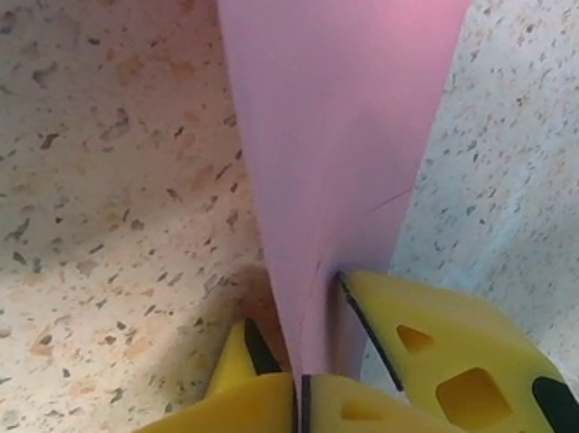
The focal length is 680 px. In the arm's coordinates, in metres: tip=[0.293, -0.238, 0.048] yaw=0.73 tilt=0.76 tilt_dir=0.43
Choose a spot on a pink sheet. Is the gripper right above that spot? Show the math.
Pink sheet: at (345, 9)
Spot straight below the gripper: (153, 260)
Error right in the picture ≈ 0.042 m
Error up in the picture ≈ 0.033 m
Picture right, in the arm's axes = (cos(yaw), sin(yaw)) = (cos(0.73), sin(0.73)) = (0.745, 0.667)
Picture up, in the arm's axes = (-sin(yaw), cos(yaw)) = (-0.667, 0.745)
Move = error right * picture right + error up * picture up = 0.042 * (0.745, 0.667) + 0.033 * (-0.667, 0.745) = (0.009, 0.053) m
Target = tip + move = (0.293, -0.238) + (0.009, 0.053) = (0.302, -0.185) m
Length of the move = sqrt(0.009^2 + 0.053^2) = 0.054 m
Lined up (within 0.02 m)? 0.054 >= 0.02, so no
